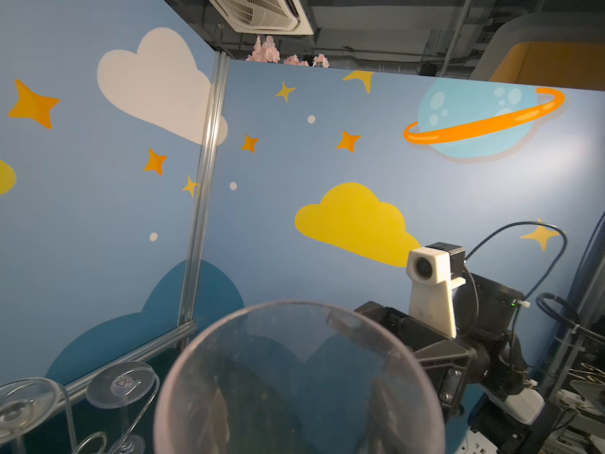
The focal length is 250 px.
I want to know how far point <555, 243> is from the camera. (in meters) Point <555, 243> sits about 0.604 m away.
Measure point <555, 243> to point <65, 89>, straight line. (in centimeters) Roughly 104.6 cm.
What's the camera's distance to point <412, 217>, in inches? It's about 27.0 in away.
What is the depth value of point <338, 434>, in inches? Around 3.4 in.
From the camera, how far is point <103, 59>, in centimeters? 51.2 cm.
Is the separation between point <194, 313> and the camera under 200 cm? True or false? true
